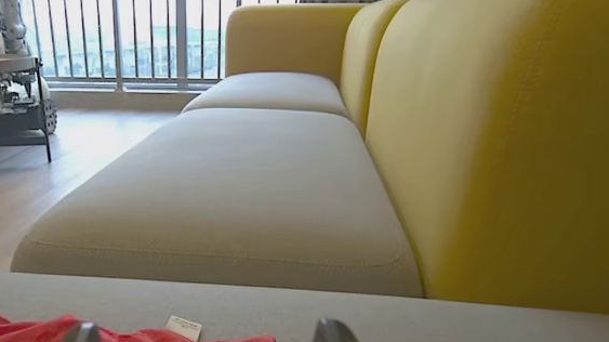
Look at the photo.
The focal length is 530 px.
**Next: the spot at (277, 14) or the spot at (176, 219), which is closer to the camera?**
the spot at (176, 219)

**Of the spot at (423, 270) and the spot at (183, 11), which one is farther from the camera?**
the spot at (183, 11)

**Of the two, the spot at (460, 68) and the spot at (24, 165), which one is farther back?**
the spot at (24, 165)

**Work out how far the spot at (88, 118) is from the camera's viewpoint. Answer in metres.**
around 3.54m

